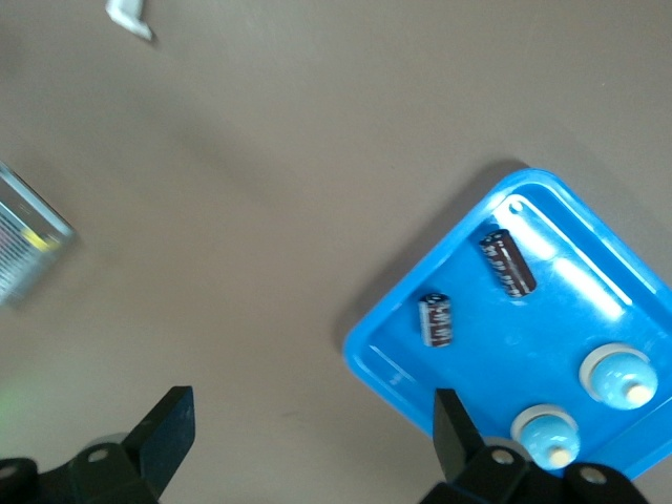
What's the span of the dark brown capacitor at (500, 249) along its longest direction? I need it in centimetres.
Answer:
6.6 cm
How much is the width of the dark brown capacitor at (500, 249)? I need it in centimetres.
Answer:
2.8 cm
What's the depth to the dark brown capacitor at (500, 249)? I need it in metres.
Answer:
0.368 m
